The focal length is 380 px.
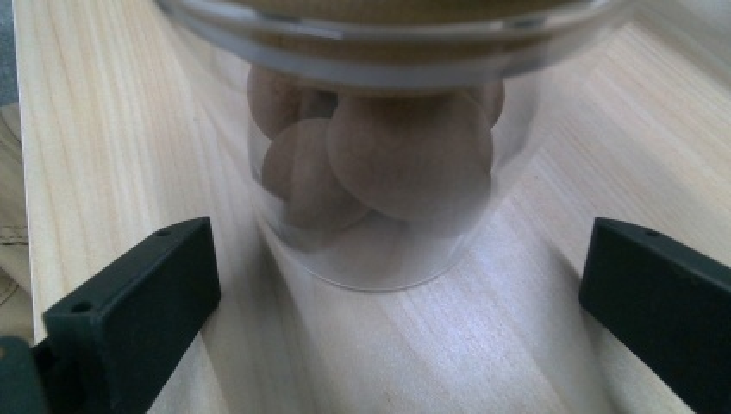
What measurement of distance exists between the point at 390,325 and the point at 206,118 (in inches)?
4.53

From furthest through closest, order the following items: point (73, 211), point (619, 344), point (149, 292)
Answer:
point (73, 211) → point (619, 344) → point (149, 292)

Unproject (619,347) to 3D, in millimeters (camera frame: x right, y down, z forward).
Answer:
(75, 42, 110)

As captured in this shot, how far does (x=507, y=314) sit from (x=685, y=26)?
18.5 centimetres

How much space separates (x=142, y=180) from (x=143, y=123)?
0.03 metres

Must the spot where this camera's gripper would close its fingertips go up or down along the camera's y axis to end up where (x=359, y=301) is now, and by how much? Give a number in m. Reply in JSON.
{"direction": "down", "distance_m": 0.024}

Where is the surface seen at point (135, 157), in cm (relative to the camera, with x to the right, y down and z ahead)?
(-9.3, -2.0, 15.1)

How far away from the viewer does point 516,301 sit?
12.3cm

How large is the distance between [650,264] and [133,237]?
0.501ft

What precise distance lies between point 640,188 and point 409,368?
0.11 meters

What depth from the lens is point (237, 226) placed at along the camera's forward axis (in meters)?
0.14

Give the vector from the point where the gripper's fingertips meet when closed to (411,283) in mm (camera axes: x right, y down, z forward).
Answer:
(6, 19, 11)

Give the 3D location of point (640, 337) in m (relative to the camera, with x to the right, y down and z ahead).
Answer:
(0.058, 0.027, 0.078)

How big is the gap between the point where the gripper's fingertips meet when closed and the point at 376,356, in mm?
40

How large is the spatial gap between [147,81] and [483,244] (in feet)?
0.53

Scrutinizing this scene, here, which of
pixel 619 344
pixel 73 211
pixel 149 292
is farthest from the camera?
pixel 73 211

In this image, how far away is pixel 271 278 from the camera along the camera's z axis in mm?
127

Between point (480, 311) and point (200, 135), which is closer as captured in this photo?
point (480, 311)

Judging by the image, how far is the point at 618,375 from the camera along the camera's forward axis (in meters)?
0.11

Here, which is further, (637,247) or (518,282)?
(518,282)

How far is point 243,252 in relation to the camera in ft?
0.43

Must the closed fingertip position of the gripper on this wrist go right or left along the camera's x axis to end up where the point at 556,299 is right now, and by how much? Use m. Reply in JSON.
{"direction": "right", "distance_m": 0.054}

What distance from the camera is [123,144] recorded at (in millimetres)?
154

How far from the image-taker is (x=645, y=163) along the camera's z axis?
0.485ft

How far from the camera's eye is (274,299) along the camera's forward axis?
12.4 centimetres

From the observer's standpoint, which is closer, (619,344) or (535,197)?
(619,344)

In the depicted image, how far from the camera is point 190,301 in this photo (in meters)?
0.08
